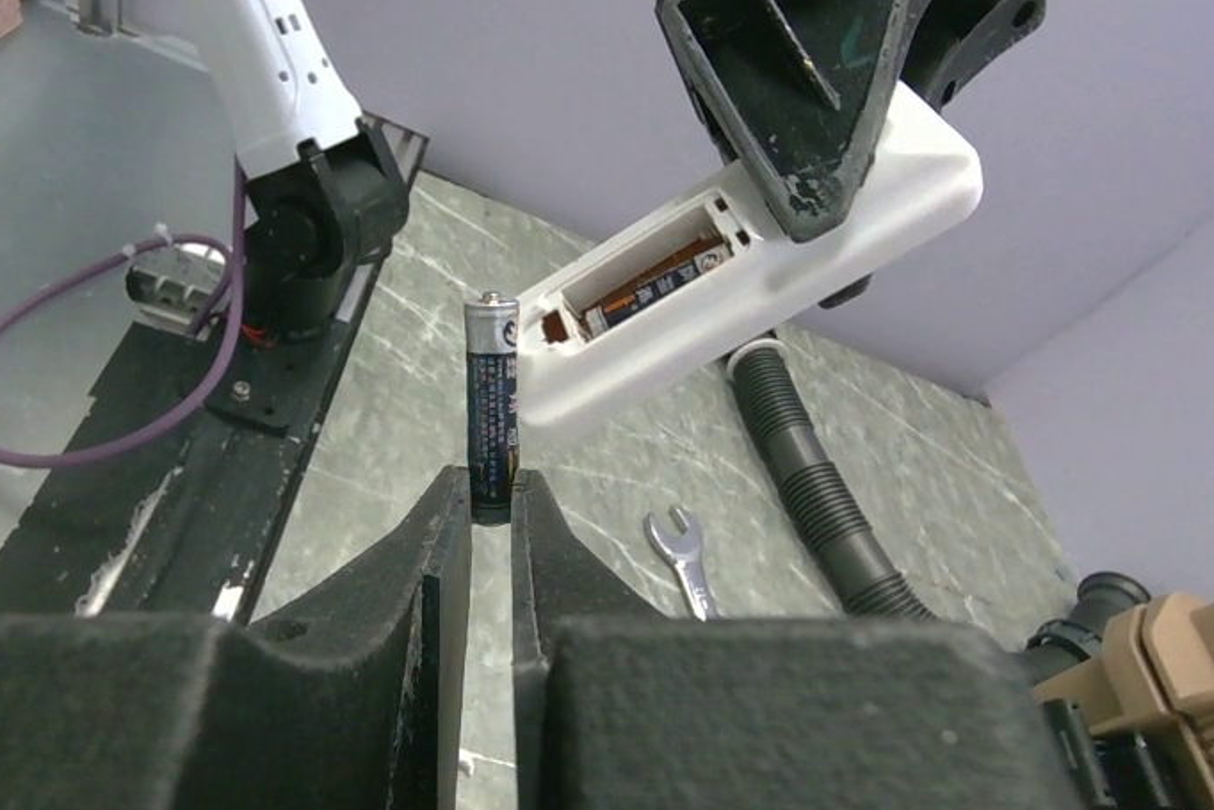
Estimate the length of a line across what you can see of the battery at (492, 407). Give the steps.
Physical span: about 4.3 cm
Edges: (492, 292), (492, 524)
Span in the image = 524 - 292 = 232 px
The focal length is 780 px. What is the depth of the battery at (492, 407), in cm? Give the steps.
Depth = focal length * physical span / span in the image = 780 * 4.3 / 232 = 14.5 cm
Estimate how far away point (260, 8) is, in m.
0.402
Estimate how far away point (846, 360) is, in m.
0.818
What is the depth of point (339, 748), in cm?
5.2
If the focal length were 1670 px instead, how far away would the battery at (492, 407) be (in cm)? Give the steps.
Depth = focal length * physical span / span in the image = 1670 * 4.3 / 232 = 31.0 cm
